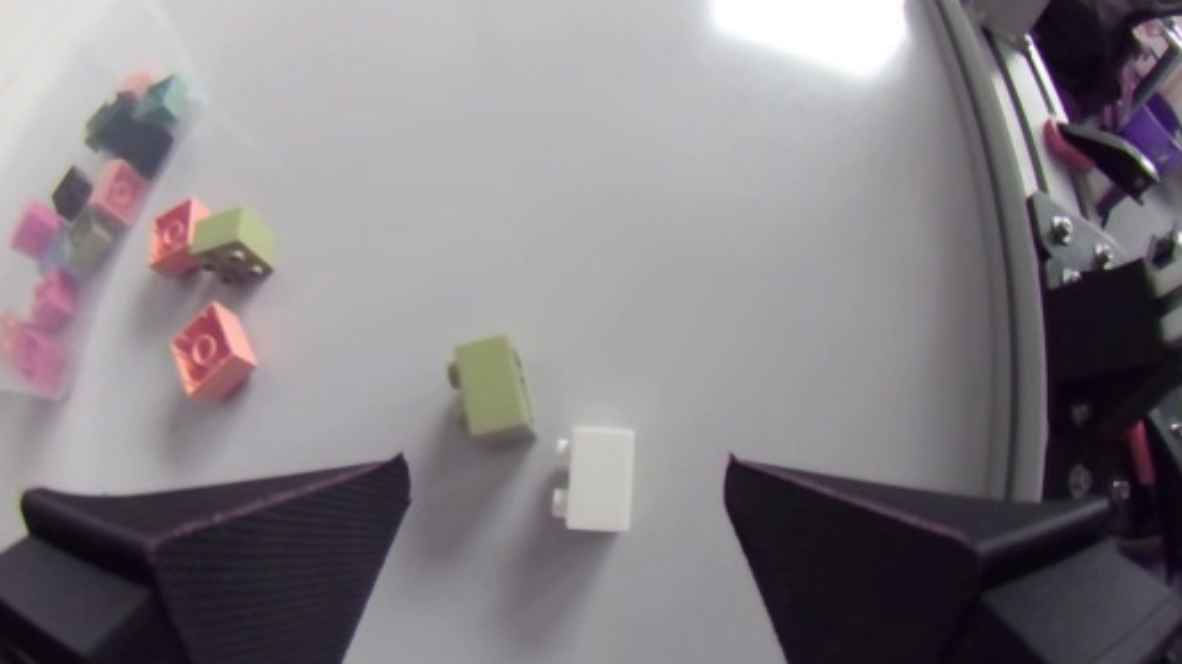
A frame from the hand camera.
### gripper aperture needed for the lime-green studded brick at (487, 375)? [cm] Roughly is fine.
roughly 2 centimetres

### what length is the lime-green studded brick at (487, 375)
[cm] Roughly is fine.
Somewhere around 3 centimetres.

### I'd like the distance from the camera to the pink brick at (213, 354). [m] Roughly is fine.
It's about 0.19 metres away.

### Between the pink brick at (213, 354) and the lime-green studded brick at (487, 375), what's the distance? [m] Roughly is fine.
Somewhere around 0.13 metres.

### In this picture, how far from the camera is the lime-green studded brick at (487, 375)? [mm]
Approximately 166 millimetres.

